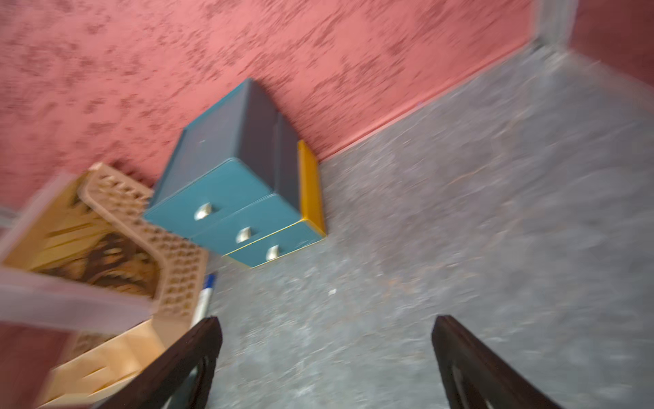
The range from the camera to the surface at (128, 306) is 41.7 cm.
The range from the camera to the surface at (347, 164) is 50.1 cm.
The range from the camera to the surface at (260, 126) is 36.3 cm.
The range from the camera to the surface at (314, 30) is 38.7 cm.
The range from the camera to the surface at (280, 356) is 36.2 cm.
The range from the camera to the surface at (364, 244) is 38.3 cm.
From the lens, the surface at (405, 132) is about 46.0 cm away.
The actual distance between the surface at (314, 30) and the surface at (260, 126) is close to 18.1 cm.
